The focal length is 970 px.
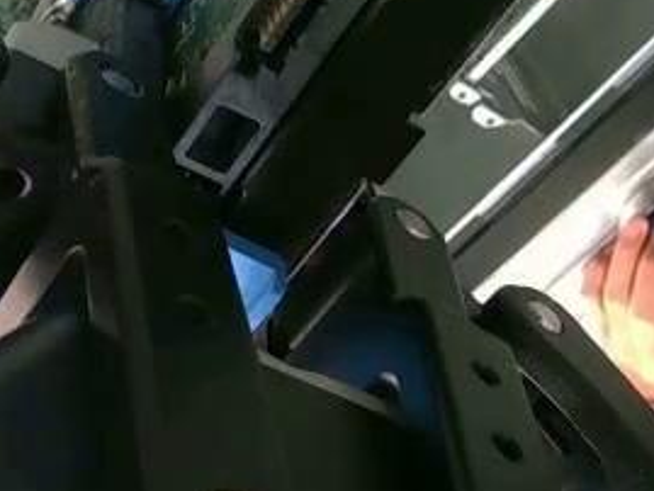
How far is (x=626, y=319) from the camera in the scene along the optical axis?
0.66 metres

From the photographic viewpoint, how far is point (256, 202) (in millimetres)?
129

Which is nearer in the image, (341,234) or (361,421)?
(361,421)

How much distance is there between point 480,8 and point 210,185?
41 millimetres

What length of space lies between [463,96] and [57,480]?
0.35 m

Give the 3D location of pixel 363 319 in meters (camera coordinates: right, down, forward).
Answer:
(0.004, 0.008, 0.116)

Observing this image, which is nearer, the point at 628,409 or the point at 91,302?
the point at 91,302

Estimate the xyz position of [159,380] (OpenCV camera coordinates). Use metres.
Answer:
(-0.013, 0.010, 0.073)

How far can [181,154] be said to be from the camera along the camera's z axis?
0.12 meters

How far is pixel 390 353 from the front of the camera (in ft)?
0.36

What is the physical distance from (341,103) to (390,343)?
0.03 m

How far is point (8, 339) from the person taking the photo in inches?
3.08

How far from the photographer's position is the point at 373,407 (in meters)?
0.10

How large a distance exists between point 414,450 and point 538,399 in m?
0.03

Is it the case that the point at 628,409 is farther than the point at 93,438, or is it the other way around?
the point at 628,409

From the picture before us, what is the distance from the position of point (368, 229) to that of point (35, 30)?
1.98 inches

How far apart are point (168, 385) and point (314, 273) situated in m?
0.06

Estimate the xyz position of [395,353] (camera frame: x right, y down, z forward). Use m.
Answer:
(0.007, 0.011, 0.108)

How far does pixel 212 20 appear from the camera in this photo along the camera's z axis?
13.0 cm

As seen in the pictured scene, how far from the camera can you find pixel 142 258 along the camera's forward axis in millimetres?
84

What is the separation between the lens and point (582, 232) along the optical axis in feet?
2.22
